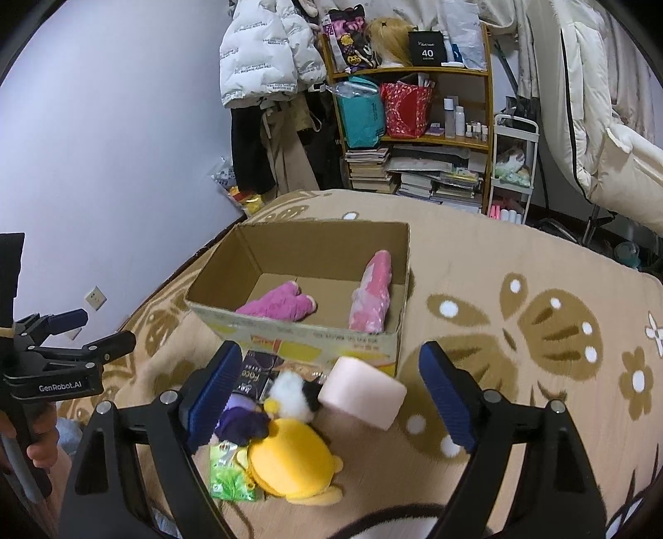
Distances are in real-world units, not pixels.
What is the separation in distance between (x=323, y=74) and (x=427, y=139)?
531 millimetres

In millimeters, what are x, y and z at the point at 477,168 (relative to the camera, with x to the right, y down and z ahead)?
(666, -485, 952)

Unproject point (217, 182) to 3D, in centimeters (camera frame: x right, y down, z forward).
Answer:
(-57.3, -46.9, 114.7)

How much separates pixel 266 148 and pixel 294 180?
22.5 centimetres

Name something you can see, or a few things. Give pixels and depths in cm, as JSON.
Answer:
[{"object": "box", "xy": [290, 332], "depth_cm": 23.4}]

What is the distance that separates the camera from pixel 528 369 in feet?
0.748

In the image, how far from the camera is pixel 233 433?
0.586ft

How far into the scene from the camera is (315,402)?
0.245m

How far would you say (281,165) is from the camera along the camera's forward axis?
1.177 metres

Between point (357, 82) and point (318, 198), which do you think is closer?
point (318, 198)

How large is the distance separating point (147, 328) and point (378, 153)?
1.098 metres

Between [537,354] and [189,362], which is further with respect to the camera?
[189,362]

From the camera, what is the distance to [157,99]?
2.530 feet

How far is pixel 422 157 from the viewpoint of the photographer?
1.050 meters

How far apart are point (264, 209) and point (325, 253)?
0.418m

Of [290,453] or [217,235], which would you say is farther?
[217,235]

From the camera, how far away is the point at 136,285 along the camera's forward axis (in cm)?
100.1

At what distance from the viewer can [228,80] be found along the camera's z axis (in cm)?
68.4
